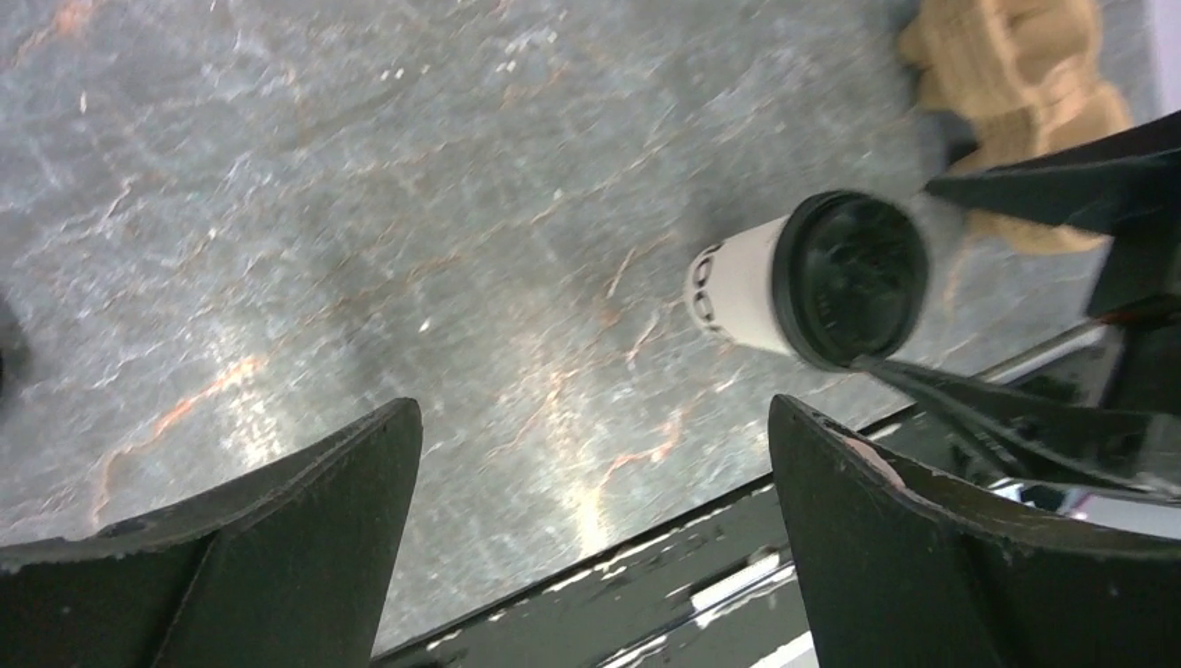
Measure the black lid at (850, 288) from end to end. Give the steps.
Physical size ≈ 8.2 cm
Edges: (850, 191), (850, 363)
Size in pixels = 363 - 191 = 172 px
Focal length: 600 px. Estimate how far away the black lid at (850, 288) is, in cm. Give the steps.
Distance = focal length · physical size / size in pixels = 600 · 8.2 / 172 = 28.6 cm
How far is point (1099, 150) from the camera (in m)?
0.227
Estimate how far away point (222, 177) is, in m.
0.284
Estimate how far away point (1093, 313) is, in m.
0.250
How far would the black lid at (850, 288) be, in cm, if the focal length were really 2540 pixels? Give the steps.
Distance = focal length · physical size / size in pixels = 2540 · 8.2 / 172 = 121.1 cm
